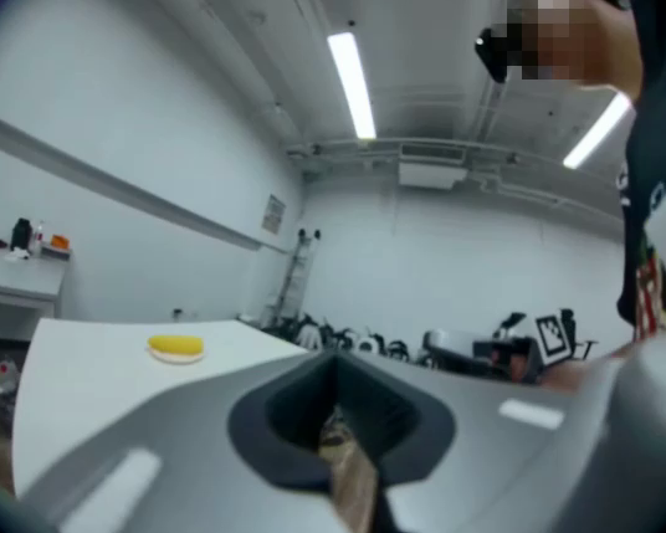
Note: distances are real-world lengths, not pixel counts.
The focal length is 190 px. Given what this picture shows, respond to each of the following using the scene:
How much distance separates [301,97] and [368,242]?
2.37 meters

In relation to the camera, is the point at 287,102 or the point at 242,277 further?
the point at 242,277

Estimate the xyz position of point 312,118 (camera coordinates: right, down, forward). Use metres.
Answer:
(-0.304, -2.147, 2.266)

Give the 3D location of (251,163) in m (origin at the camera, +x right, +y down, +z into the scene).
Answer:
(-1.100, -1.378, 2.199)

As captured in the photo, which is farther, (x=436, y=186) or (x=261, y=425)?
(x=436, y=186)

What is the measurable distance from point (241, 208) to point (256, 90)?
1.50 metres

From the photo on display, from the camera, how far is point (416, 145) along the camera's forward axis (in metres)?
2.07

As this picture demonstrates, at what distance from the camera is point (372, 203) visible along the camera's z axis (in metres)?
3.12

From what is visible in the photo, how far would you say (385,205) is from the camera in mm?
3033

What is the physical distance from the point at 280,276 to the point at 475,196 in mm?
3708

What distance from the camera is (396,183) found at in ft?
9.91

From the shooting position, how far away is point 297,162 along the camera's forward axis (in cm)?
305.7

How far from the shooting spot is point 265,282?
9.944 ft

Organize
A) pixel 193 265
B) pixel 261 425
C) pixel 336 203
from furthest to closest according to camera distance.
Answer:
1. pixel 336 203
2. pixel 193 265
3. pixel 261 425

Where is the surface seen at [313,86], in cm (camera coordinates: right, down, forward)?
(-24.5, -221.1, 173.3)

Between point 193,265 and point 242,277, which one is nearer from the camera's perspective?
point 193,265

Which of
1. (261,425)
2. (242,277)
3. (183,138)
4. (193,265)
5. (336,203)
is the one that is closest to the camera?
(261,425)

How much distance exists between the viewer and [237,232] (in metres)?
2.30

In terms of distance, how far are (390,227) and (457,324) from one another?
184.1 cm

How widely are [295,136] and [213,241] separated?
76.33 inches

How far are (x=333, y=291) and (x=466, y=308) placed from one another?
2101 mm

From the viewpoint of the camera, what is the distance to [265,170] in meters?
2.47

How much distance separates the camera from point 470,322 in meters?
2.38
